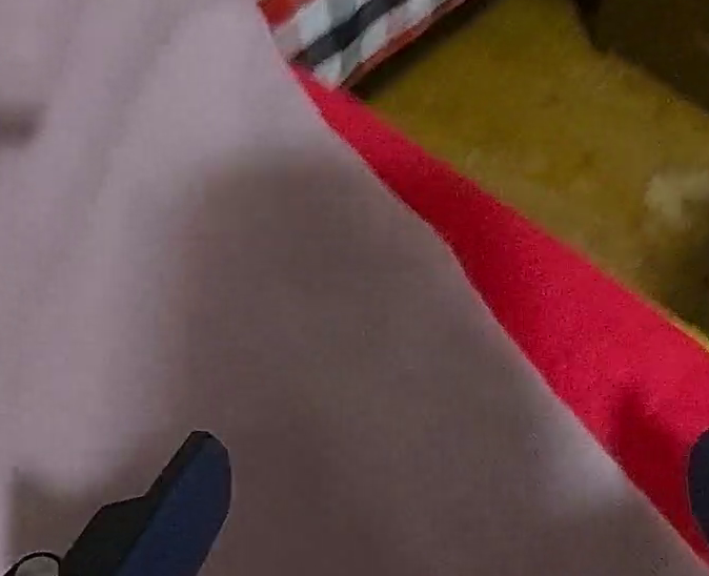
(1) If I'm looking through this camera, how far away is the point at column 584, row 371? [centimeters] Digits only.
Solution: 14
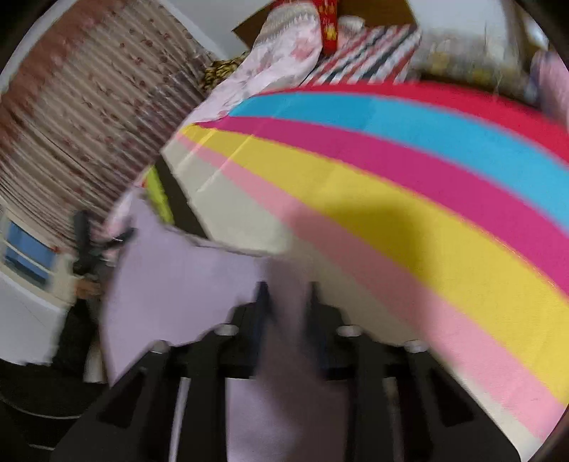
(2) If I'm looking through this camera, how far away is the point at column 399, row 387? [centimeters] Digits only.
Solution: 6
